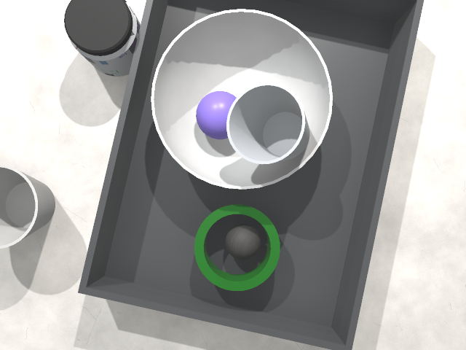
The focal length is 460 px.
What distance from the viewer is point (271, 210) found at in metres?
0.57

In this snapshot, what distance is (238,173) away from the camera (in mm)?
545

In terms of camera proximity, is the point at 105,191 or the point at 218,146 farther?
the point at 218,146

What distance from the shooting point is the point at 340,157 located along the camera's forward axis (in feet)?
1.90

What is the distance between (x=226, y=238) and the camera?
54.5 centimetres

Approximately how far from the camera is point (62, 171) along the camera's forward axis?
1.901ft

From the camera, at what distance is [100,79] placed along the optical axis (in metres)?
0.58

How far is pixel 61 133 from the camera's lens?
0.58m

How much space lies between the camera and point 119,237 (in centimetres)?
57.3

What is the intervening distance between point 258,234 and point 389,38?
297mm

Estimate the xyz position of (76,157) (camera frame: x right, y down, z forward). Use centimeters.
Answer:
(-19.5, -2.2, 58.0)

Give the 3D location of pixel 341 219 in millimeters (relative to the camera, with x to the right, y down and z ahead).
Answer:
(135, 55, 575)

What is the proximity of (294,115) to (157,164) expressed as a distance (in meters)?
0.18

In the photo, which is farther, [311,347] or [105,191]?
[311,347]

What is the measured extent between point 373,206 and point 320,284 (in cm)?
12.8

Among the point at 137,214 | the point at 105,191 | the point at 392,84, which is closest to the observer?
the point at 105,191

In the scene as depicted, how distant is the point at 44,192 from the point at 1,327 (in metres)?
0.18
